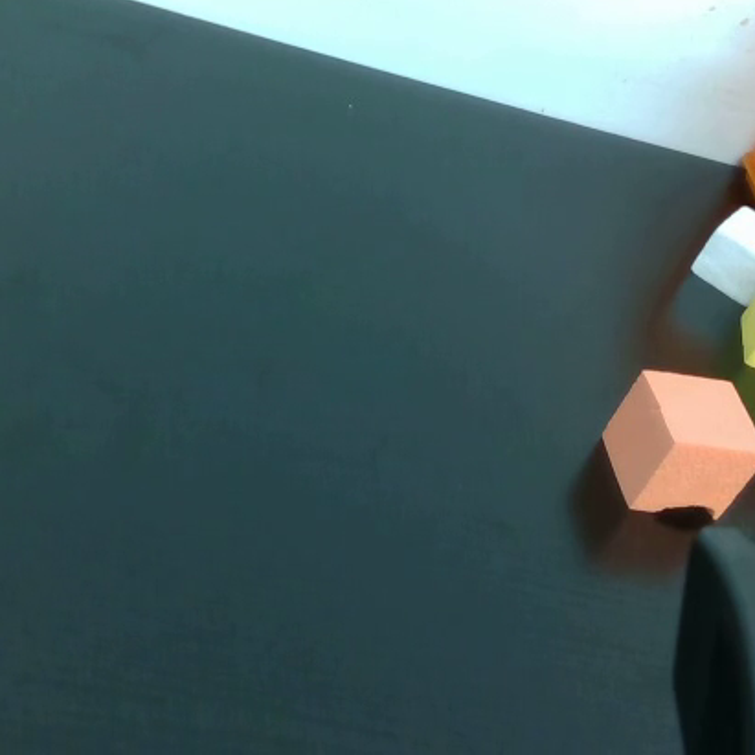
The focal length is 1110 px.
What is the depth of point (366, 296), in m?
0.460
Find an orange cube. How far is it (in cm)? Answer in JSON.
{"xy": [680, 443], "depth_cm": 38.5}
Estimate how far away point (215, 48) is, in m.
0.582
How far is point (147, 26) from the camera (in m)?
0.581
